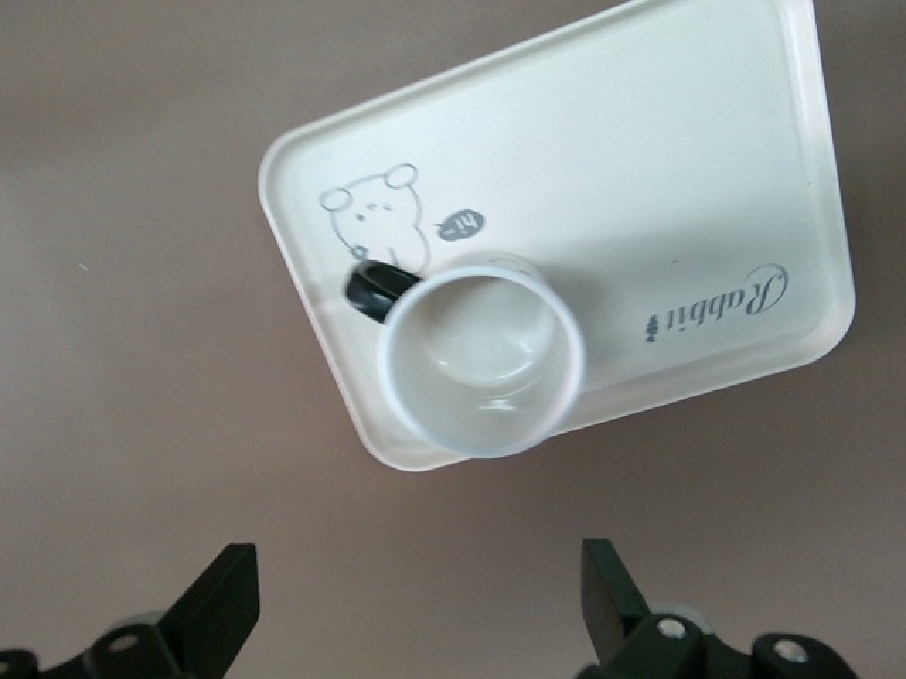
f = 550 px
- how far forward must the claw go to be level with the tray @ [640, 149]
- 15.4 centimetres
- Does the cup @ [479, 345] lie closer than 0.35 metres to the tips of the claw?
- yes
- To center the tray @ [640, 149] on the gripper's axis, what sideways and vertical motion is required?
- right: 11.2 centimetres and up: 15.9 centimetres
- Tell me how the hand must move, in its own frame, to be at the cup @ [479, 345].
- right: 2.3 centimetres, up: 4.6 centimetres and forward: 18.2 centimetres
